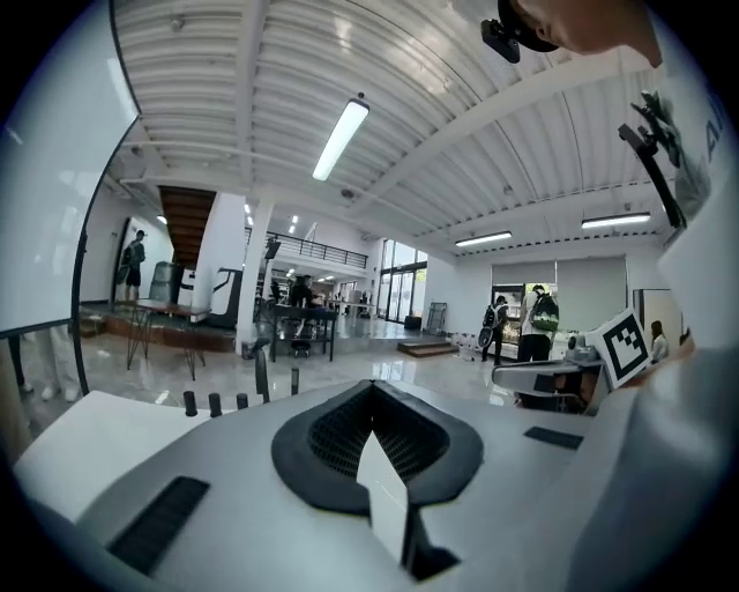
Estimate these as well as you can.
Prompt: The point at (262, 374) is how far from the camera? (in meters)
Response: 0.43 m

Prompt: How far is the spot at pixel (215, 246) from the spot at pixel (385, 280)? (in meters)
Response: 4.68 m

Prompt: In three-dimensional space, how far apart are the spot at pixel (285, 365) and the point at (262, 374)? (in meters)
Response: 2.31 m

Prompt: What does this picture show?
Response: It shows a fisheye view from a gripper camera of a large white hall, with black ribbed gripper parts in front and several people standing in the background.

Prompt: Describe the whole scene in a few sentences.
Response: A wide fisheye view looks across a bright indoor hall with a white corrugated ceiling, long ceiling lights and a shiny floor. In front is a grey surface with black ribbed gripper parts, and a person leans in at the upper right near a black-and-white square marker. Farther back are tables, a railed upper level, tall windows and several people, some of them wearing backpacks.

